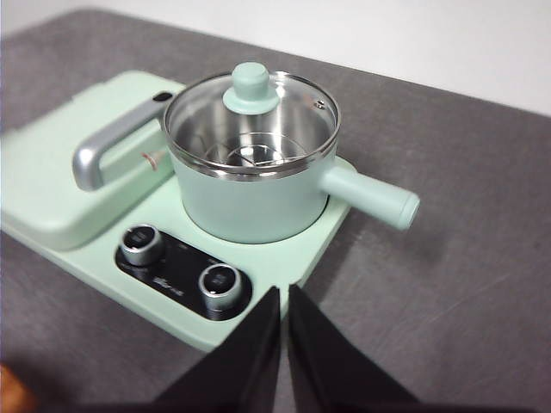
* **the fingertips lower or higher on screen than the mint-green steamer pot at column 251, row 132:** Lower.
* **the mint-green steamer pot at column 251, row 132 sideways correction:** 0.032 m to the left.
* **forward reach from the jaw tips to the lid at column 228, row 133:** 0.297 m.
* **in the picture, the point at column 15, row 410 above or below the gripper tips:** Below.
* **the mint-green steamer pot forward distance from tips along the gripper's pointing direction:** 0.297 m.
